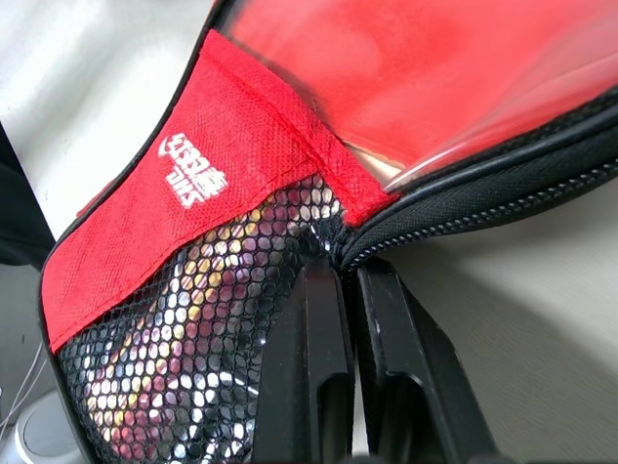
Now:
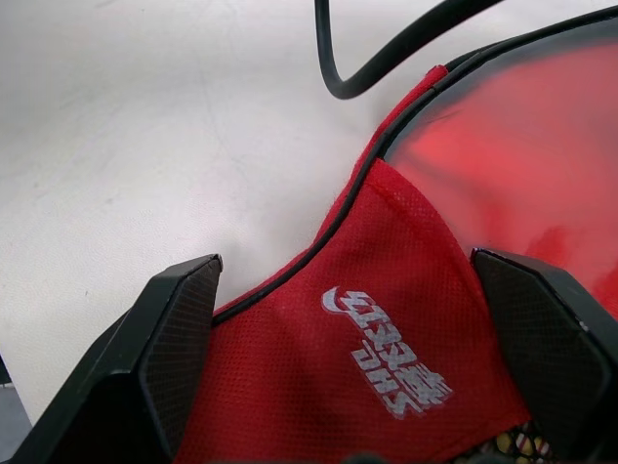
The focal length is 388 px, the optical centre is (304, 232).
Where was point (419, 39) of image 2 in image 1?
out of view
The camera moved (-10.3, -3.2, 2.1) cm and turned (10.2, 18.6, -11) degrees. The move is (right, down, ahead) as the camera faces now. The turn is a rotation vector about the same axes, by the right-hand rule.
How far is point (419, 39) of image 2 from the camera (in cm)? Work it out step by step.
In image 1: out of view, so can't triangulate
Depth ≈ 7.8 cm
